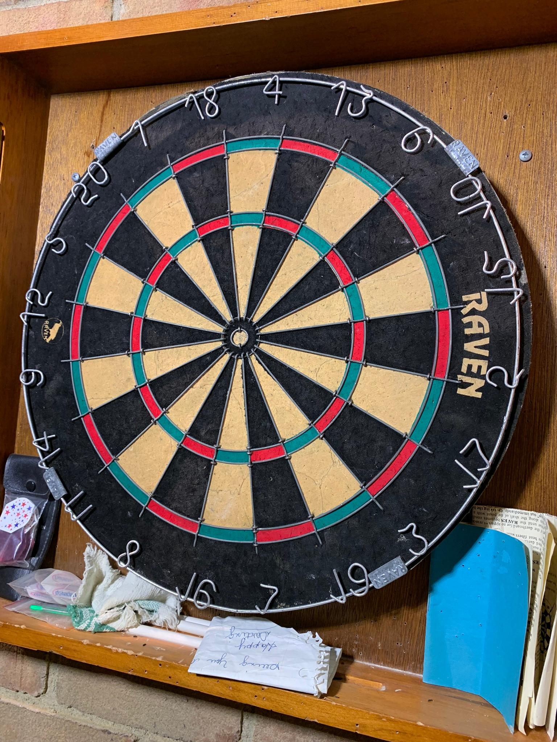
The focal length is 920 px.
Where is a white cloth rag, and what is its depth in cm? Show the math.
Position in the image: (123, 596)
Edges: (83, 575), (177, 624)
Size in the image = √((177 - 83)² + (624 - 575)²) = 106 px
Physical size ≈ 8.9 cm
Distance = focal length · physical size / size in the image = 920 · 8.9 / 106 = 77.2 cm
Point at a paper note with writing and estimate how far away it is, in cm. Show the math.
Position in the image: (266, 655)
Edges: (200, 643), (335, 667)
Size in the image = √((335 - 200)² + (667 - 643)²) = 137 px
Physical size ≈ 10.4 cm
Distance = focal length · physical size / size in the image = 920 · 10.4 / 137 = 69.8 cm
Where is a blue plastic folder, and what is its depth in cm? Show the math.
Position in the image: (478, 616)
Edges: (474, 525), (511, 730)
Size in the image = √((511 - 474)² + (730 - 525)²) = 208 px
Physical size ≈ 15.3 cm
Distance = focal length · physical size / size in the image = 920 · 15.3 / 208 = 67.7 cm
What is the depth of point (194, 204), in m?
0.750
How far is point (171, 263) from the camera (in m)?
0.757
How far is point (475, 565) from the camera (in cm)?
68.2
